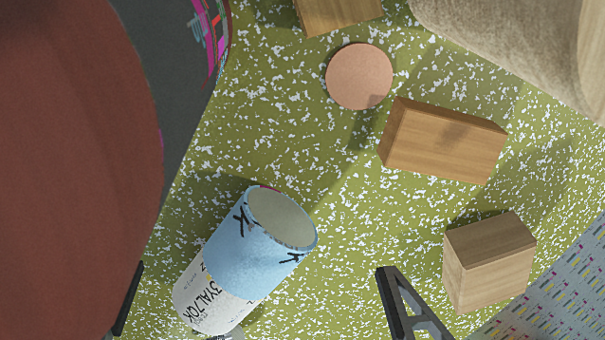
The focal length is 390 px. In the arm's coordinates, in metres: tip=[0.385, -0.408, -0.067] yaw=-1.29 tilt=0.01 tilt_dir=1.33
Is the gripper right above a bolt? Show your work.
Bolt: at (229, 338)
Going straight down, the gripper lands at: (259, 260)
Error right in the image ≈ -0.014 m
Error up in the image ≈ -0.076 m
Image right, in the arm's axes = (cos(yaw), sin(yaw)) = (cos(-1.29), sin(-1.29)) = (0.277, -0.961)
Image up, in the arm's axes = (-sin(yaw), cos(yaw)) = (0.961, 0.277)
Move = error right × image right + error up × image up = -0.014 × (0.277, -0.961) + (-0.076) × (0.961, 0.277) = (-0.077, -0.008) m
Goal = tip + move = (0.385, -0.408) + (-0.077, -0.008) = (0.308, -0.416) m
Distance to move = √((-0.077)² + (-0.008)²) = 0.077 m
Lined up (within 0.02 m)? 0.077 ≥ 0.02, so no
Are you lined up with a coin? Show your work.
Coin: at (358, 76)
Going straight down, the gripper lands at: (259, 260)
Error right in the image ≈ 0.033 m
Error up in the image ≈ 0.057 m
Image right, in the arm's axes = (cos(yaw), sin(yaw)) = (cos(-1.29), sin(-1.29)) = (0.277, -0.961)
Image up, in the arm's axes = (-sin(yaw), cos(yaw)) = (0.961, 0.277)
Move = error right × image right + error up × image up = 0.033 × (0.277, -0.961) + 0.057 × (0.961, 0.277) = (0.064, -0.016) m
Goal = tip + move = (0.385, -0.408) + (0.064, -0.016) = (0.449, -0.424) m
Distance to move = √(0.064² + (-0.016)²) = 0.066 m
Lined up (within 0.02 m)? 0.066 ≥ 0.02, so no
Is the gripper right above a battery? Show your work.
Battery: at (244, 260)
Going straight down, the gripper lands at: (259, 260)
Error right in the image ≈ -0.005 m
Error up in the image ≈ -0.002 m
Image right, in the arm's axes = (cos(yaw), sin(yaw)) = (cos(-1.29), sin(-1.29)) = (0.277, -0.961)
Image up, in the arm's axes = (-sin(yaw), cos(yaw)) = (0.961, 0.277)
Move = error right × image right + error up × image up = -0.005 × (0.277, -0.961) + (-0.002) × (0.961, 0.277) = (-0.003, 0.004) m
Goal = tip + move = (0.385, -0.408) + (-0.003, 0.004) = (0.382, -0.404) m
Distance to move = √((-0.003)² + 0.004²) = 0.005 m
Lined up (within 0.02 m)? 0.005 < 0.02, so yes
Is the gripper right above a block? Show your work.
Block: at (440, 141)
Going straight down, the gripper lands at: (259, 260)
Error right in the image ≈ 0.063 m
Error up in the image ≈ 0.038 m
Image right, in the arm's axes = (cos(yaw), sin(yaw)) = (cos(-1.29), sin(-1.29)) = (0.277, -0.961)
Image up, in the arm's axes = (-sin(yaw), cos(yaw)) = (0.961, 0.277)
Move = error right × image right + error up × image up = 0.063 × (0.277, -0.961) + 0.038 × (0.961, 0.277) = (0.054, -0.050) m
Goal = tip + move = (0.385, -0.408) + (0.054, -0.050) = (0.439, -0.458) m
Distance to move = √(0.054² + (-0.050)²) = 0.074 m
Lined up (within 0.02 m)? 0.074 ≥ 0.02, so no
